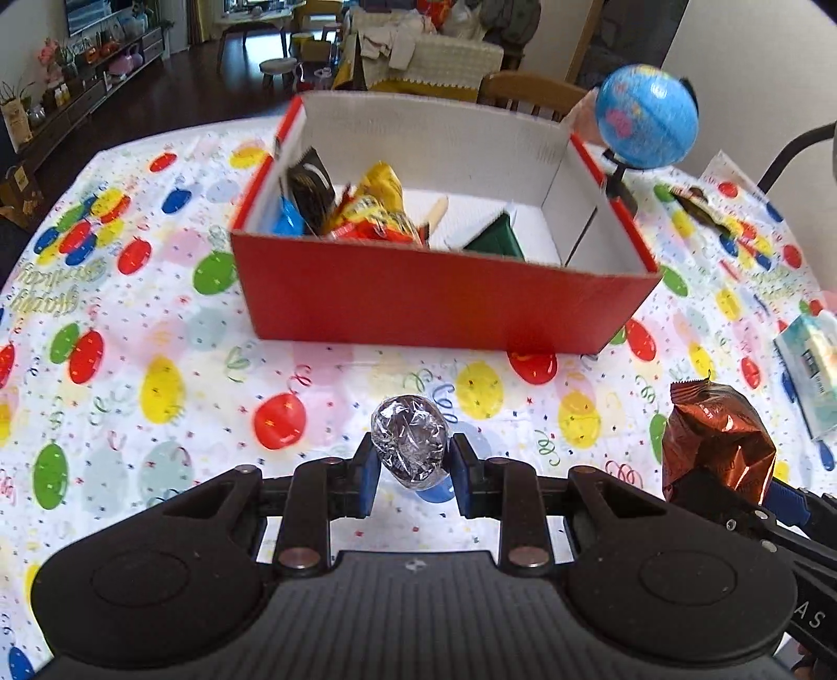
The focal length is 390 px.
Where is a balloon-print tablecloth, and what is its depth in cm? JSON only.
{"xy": [158, 324], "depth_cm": 27.0}
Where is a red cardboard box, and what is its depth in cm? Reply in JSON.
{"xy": [433, 298], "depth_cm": 23.8}
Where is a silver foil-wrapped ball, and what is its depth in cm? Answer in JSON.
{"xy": [410, 445], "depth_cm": 13.4}
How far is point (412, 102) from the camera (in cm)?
31.8
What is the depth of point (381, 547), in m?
0.215
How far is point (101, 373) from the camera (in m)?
0.238
